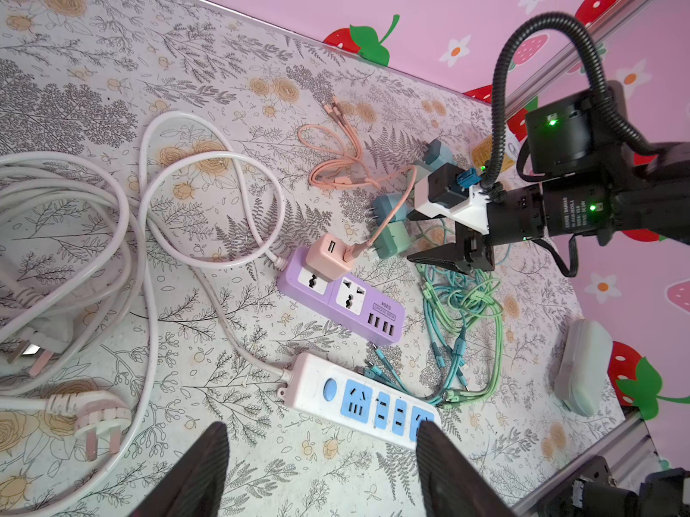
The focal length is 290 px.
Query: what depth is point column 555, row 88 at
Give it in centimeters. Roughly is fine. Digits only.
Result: 76
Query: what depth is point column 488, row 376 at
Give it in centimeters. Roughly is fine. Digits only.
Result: 46
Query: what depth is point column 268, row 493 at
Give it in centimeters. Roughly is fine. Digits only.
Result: 26
